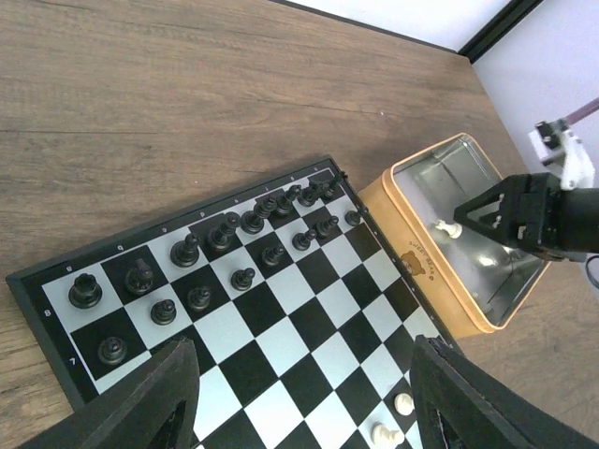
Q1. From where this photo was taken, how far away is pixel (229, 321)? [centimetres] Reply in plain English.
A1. 25.6 cm from the camera.

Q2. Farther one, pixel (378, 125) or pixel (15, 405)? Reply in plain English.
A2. Pixel (378, 125), I'd say.

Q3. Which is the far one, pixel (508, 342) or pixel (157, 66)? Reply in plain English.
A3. My answer is pixel (508, 342).

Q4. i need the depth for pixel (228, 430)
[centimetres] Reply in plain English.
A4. Looks like 22.7 cm.

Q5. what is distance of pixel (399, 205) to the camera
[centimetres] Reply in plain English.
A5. 34.1 cm or so.

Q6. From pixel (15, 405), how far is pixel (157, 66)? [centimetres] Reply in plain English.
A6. About 28.7 cm.

